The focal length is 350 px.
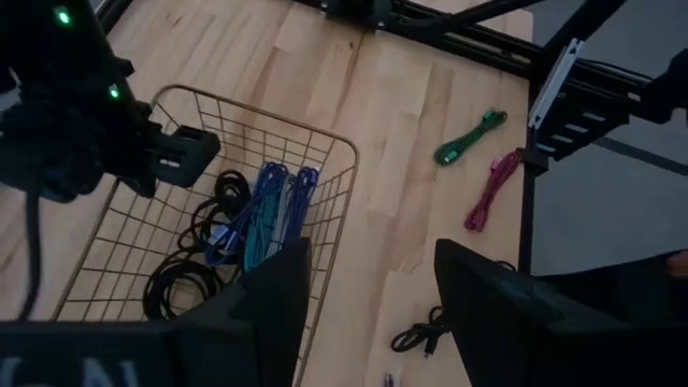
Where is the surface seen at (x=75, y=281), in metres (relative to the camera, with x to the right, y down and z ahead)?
(-0.314, 0.098, 0.400)

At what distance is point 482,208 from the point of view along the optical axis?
0.55 metres

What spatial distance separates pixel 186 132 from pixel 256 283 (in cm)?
25.5

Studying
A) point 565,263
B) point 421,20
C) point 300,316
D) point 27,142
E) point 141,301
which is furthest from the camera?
point 565,263

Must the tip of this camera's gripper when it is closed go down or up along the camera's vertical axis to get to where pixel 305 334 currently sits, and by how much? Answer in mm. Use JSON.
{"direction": "down", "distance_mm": 159}

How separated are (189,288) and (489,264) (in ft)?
1.45

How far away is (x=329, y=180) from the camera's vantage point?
52.8cm

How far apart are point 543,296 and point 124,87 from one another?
31.0 centimetres

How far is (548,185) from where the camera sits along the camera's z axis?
171.5cm

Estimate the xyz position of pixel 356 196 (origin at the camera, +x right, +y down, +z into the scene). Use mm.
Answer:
(15, -1, 531)

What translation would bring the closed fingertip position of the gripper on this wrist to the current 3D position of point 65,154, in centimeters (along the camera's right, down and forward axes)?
(-20.5, -4.8, 12.9)

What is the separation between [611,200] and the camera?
1752mm

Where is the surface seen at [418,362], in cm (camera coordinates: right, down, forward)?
(9.7, 22.2, 46.4)

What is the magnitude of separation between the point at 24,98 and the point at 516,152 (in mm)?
636

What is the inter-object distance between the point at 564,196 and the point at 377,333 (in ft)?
5.34

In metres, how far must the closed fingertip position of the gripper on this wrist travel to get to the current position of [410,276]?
0.41

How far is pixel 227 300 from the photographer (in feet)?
0.21

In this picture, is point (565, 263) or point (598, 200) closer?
point (565, 263)

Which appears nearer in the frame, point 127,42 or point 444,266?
point 444,266

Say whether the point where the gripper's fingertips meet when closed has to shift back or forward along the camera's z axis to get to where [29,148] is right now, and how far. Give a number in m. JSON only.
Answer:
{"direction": "forward", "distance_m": 0.121}

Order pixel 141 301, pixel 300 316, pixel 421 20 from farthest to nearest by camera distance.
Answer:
1. pixel 421 20
2. pixel 141 301
3. pixel 300 316

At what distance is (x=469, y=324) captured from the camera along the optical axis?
0.08 meters

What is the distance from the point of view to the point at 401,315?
0.48 metres

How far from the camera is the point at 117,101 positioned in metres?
0.26

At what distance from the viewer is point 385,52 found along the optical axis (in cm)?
64.3
